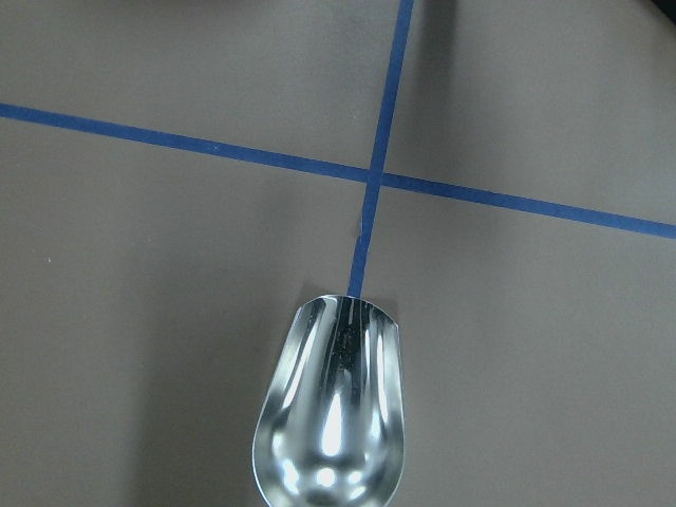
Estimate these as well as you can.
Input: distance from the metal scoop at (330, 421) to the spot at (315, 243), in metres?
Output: 0.123 m.
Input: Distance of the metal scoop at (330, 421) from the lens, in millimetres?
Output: 319 mm.
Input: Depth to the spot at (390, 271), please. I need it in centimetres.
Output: 35.3 cm.
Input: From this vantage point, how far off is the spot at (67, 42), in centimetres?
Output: 35.7 cm.
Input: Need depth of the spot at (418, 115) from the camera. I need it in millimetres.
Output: 360 mm.
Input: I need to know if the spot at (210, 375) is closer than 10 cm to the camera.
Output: No.
